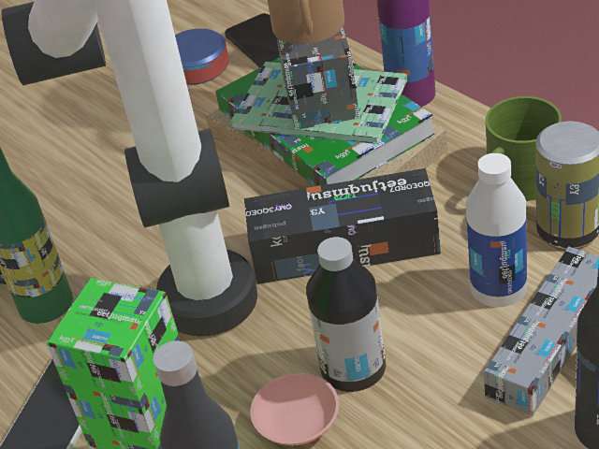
depth to the bowl seen at (295,409) (feet) = 3.8
the surface at (1,121) vs the box seen at (319,81) depth delta (feet) = 0.8
which farther the bottle seen at (345,319) vs the surface at (578,98) = surface at (578,98)
depth separation the surface at (524,336) to the surface at (117,146) (feet) = 1.2
farther one between the surface at (159,324) and the surface at (134,216) = surface at (134,216)
estimated depth of the surface at (16,98) (feet) = 5.3
Euclidean the surface at (117,146)–the bowl seen at (295,409) (feet) = 1.6
